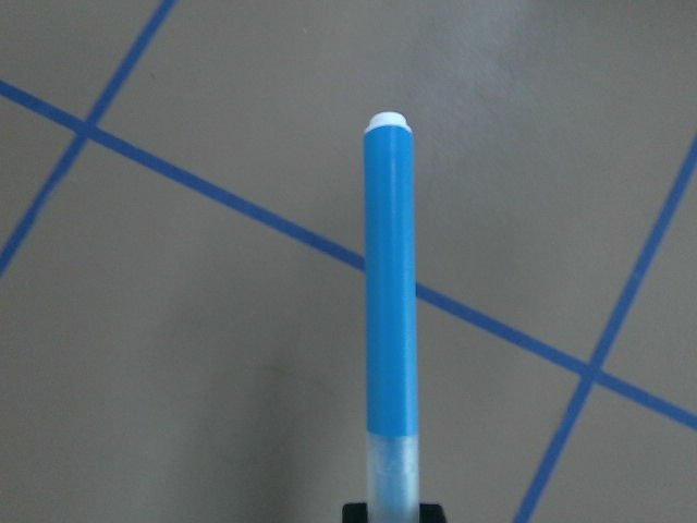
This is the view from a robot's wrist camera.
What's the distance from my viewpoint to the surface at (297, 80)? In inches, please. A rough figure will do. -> 14 in
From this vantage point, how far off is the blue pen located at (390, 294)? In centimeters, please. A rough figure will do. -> 15 cm
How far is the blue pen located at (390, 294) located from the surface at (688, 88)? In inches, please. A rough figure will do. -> 14 in
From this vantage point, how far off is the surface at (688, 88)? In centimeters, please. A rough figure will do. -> 37 cm
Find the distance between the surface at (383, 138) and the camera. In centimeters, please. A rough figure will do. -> 15 cm
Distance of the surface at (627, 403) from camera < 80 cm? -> yep
